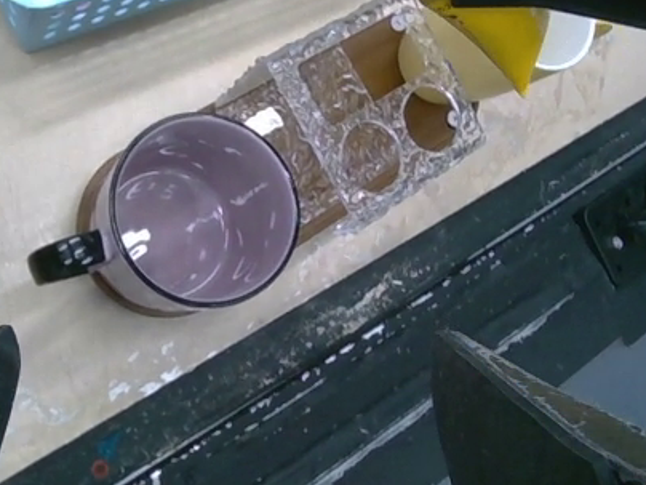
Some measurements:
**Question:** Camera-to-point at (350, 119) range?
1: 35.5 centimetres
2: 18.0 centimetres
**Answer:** 1

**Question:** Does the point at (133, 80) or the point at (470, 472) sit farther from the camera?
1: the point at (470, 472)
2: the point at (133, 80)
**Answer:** 2

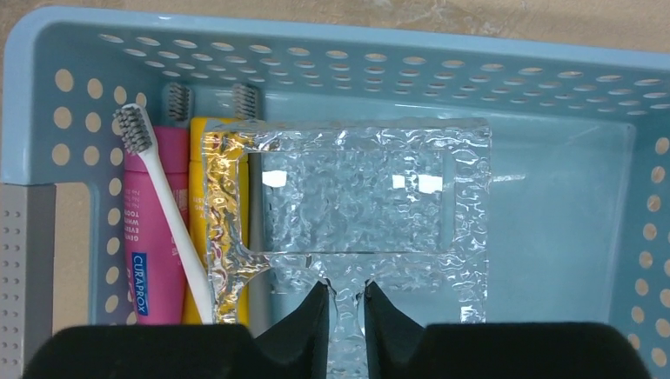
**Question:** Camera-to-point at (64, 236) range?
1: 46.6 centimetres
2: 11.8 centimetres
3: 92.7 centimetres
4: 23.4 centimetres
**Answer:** 4

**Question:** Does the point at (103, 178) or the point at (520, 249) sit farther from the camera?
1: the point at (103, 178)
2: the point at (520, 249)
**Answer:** 2

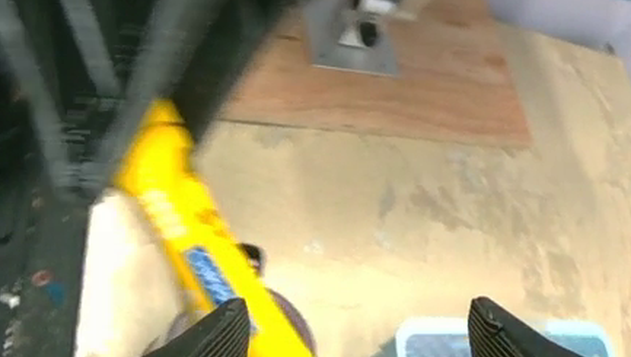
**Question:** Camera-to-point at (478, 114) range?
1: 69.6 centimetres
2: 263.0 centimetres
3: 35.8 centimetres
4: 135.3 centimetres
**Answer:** 1

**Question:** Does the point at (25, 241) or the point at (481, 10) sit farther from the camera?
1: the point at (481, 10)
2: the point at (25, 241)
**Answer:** 1

